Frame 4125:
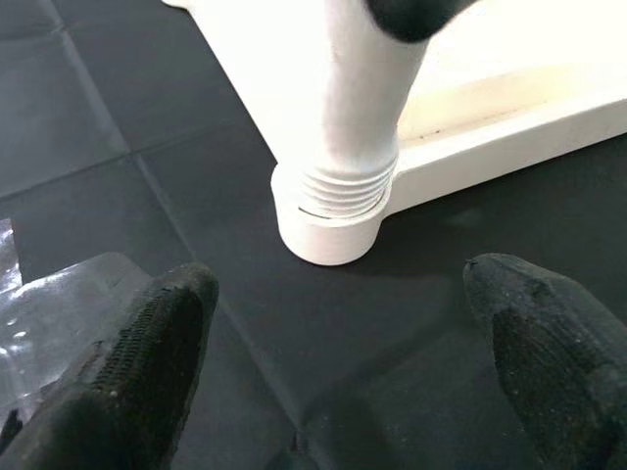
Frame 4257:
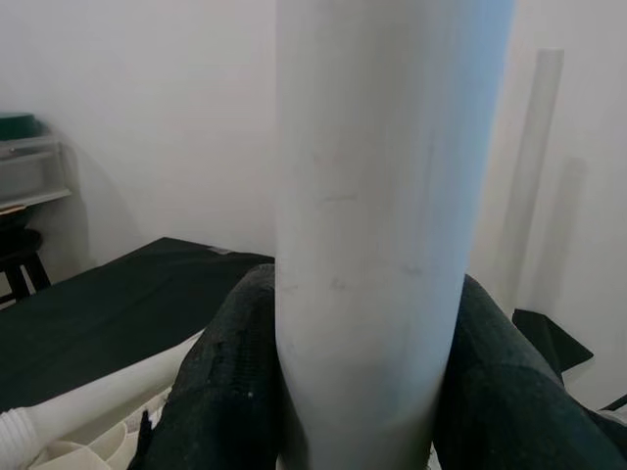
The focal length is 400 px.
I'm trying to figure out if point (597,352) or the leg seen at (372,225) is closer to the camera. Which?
The leg seen at (372,225)
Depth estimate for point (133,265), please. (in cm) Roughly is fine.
~81 cm
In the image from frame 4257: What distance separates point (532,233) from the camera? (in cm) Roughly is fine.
~59 cm
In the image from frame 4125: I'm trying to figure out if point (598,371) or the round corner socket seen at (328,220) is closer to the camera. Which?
Point (598,371)
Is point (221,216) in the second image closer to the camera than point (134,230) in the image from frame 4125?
No
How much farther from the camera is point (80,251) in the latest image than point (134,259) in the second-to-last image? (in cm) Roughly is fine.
78 cm
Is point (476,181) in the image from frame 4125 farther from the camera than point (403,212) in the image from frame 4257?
Yes
